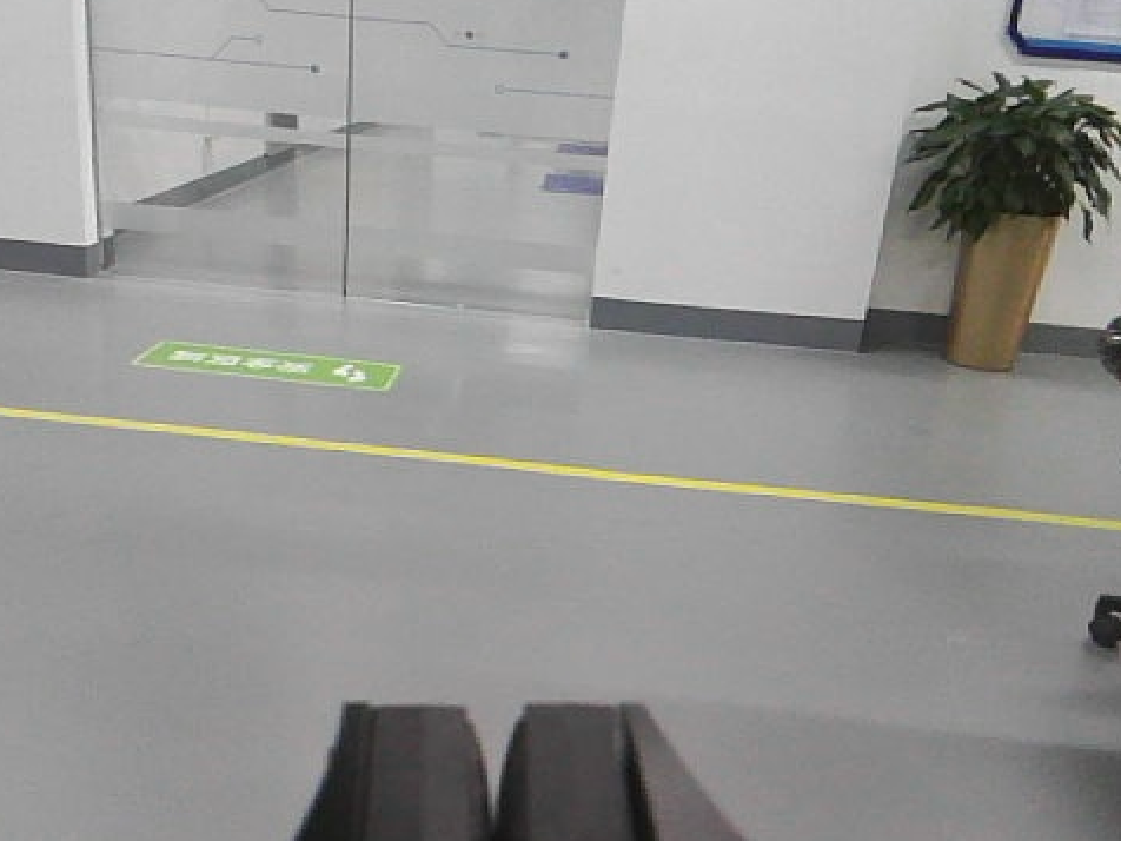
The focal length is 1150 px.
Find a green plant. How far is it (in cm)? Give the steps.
Position in the image: (1020, 147)
Opposite edges: (1010, 213), (1028, 80)
Size in pixels = √((1028 - 1010)² + (213 - 80)²) = 134 px
Physical size ≈ 41.4 cm
Distance from the camera = focal length × physical size / size in pixels = 1150 × 41.4 / 134 = 355.3 cm
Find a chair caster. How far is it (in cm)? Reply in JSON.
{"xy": [1110, 630], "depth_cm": 212.7}
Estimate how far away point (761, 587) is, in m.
2.25
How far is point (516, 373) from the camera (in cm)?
347.1
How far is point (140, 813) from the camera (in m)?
1.50
